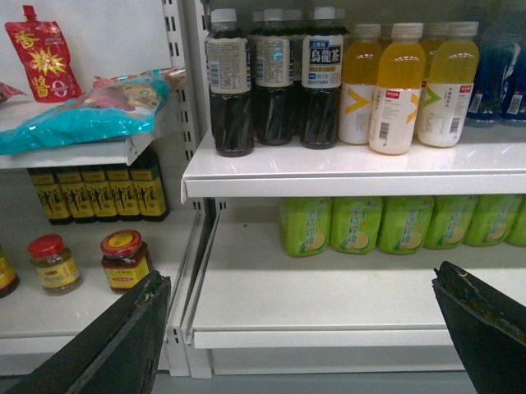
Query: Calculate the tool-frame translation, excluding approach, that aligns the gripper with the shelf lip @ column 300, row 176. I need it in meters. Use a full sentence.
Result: It's 0.040 meters right and 0.140 meters down in the gripper's frame.
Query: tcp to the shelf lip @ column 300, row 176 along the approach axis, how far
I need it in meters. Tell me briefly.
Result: 0.356 meters forward.
